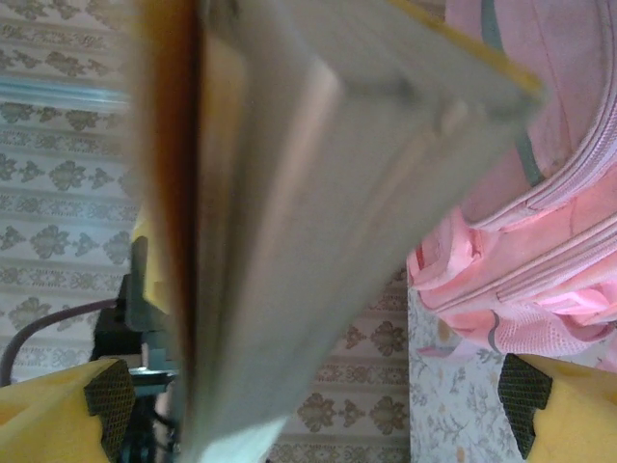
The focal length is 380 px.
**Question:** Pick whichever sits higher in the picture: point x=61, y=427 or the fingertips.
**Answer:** the fingertips

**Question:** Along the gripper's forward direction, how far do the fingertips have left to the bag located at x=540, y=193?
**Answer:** 12.5 centimetres

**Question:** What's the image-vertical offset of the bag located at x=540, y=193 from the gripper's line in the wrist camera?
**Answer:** 0.3 centimetres up

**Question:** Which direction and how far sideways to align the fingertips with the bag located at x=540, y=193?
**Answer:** 12.6 centimetres to the right

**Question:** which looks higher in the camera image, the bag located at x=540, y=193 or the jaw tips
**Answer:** the bag located at x=540, y=193

